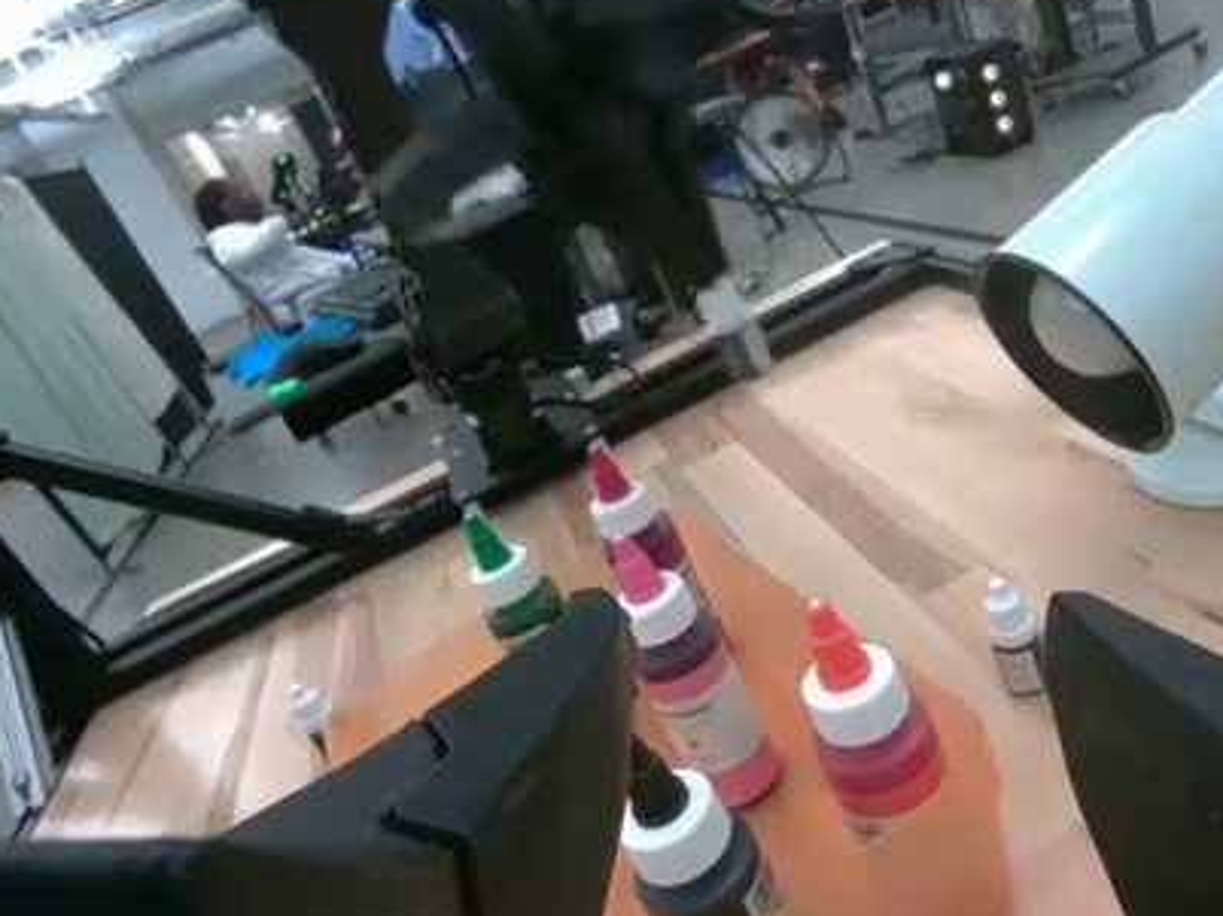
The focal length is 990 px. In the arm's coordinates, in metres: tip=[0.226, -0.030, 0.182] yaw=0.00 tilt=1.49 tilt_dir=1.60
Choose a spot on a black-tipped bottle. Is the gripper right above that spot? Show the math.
Black-tipped bottle: pixel (707, 890)
Where the gripper would land: below the image
Error right in the image ≈ -0.067 m
Error up in the image ≈ 0.091 m
Image right, in the arm's axes = (cos(yaw), sin(yaw)) = (cos(0.00), sin(0.00)) = (1.000, 0.000)
Image up, in the arm's axes = (-sin(yaw), cos(yaw)) = (0.000, 1.000)
Move = error right · image right + error up · image up = -0.067 · (1.000, 0.000) + 0.091 · (0.000, 1.000) = (-0.067, 0.091) m
Goal = tip + move = (0.226, -0.030) + (-0.067, 0.091) = (0.159, 0.061) m
Length of the move = √((-0.067)² + 0.091²) = 0.113 m
Lined up (within 0.02 m)? 0.113 ≥ 0.02, so no
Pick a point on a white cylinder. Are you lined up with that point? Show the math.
White cylinder: pixel (1133, 287)
Where the gripper would land: below the image
Error right in the image ≈ 0.114 m
Error up in the image ≈ 0.271 m
Image right, in the arm's axes = (cos(yaw), sin(yaw)) = (cos(0.00), sin(0.00)) = (1.000, 0.000)
Image up, in the arm's axes = (-sin(yaw), cos(yaw)) = (0.000, 1.000)
Move = error right · image right + error up · image up = 0.114 · (1.000, 0.000) + 0.271 · (0.000, 1.000) = (0.114, 0.271) m
Goal = tip + move = (0.226, -0.030) + (0.114, 0.271) = (0.340, 0.241) m
Length of the move = √(0.114² + 0.271²) = 0.294 m
Lined up (within 0.02 m)? 0.294 ≥ 0.02, so no
